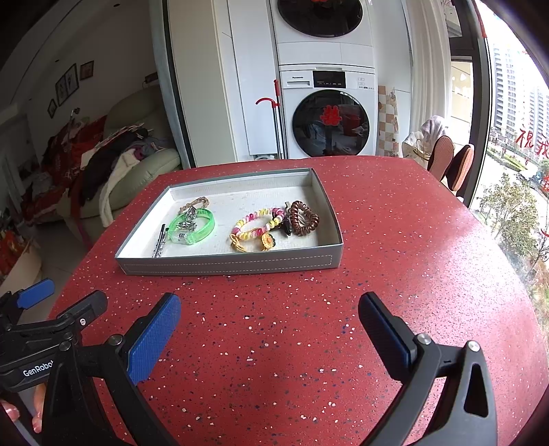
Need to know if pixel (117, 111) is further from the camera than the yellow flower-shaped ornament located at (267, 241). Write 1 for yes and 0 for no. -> 1
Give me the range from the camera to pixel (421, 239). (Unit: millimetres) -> About 240 mm
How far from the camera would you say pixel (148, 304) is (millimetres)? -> About 213 mm
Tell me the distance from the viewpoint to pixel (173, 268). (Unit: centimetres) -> About 23.3 cm
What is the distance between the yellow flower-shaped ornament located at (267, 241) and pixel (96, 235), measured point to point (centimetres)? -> About 132.9 cm
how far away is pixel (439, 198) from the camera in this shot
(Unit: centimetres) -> About 31.3 cm
